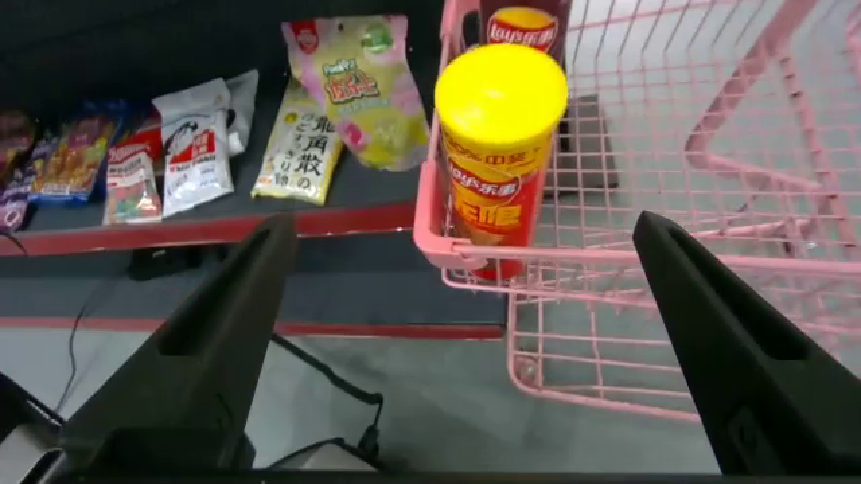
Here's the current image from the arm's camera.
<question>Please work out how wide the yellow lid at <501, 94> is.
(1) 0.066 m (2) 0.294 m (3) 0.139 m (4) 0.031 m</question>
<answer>1</answer>
